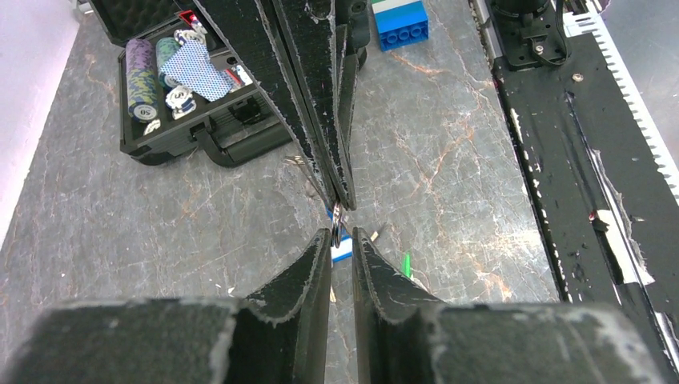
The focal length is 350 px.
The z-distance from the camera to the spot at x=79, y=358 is 1.2 inches.
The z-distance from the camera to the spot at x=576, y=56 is 15.7 inches.
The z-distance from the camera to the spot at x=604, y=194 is 13.3 inches.
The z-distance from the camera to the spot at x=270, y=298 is 3.1 inches.
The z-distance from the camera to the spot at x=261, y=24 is 4.3 inches.
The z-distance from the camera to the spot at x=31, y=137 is 22.5 inches.
